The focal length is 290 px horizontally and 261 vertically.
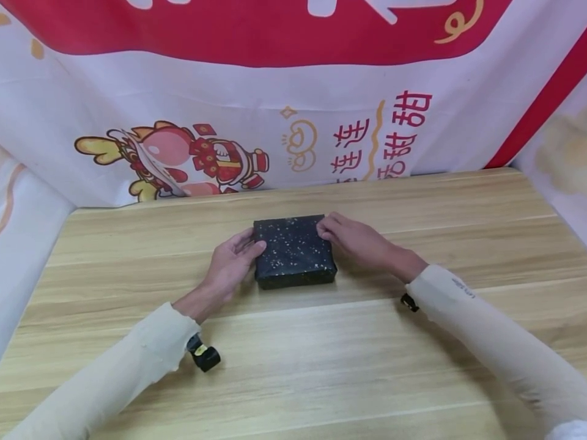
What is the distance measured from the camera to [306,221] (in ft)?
1.705

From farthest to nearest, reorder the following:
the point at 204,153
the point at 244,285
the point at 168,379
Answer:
the point at 204,153
the point at 244,285
the point at 168,379

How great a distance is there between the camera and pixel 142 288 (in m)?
0.536

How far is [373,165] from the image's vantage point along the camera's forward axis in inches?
24.70

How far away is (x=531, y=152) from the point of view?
61.1cm

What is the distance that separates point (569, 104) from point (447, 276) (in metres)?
0.450

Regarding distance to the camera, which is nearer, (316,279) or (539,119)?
(316,279)

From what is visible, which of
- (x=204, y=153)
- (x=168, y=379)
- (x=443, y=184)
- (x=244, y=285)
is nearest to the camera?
(x=168, y=379)

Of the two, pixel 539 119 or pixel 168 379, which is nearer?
pixel 168 379

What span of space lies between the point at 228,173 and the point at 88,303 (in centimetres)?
36.7

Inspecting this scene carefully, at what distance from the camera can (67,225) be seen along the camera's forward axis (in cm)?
63.4

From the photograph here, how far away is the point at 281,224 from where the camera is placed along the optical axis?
522 mm

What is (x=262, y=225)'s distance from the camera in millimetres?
525

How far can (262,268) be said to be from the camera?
1.541ft

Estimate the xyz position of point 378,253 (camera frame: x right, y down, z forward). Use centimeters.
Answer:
(12.5, 5.4, 42.6)

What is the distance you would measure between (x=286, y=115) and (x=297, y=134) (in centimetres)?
4.7

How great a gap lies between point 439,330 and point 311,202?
0.348 m

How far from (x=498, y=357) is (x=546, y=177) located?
0.478 meters

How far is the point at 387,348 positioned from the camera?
0.446 metres

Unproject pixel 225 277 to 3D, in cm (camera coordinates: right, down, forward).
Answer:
(-9.8, 9.2, 42.8)

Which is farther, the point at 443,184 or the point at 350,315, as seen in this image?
the point at 443,184

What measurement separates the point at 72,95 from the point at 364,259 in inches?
20.12

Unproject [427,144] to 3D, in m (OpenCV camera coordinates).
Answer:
(0.269, -0.168, 0.580)
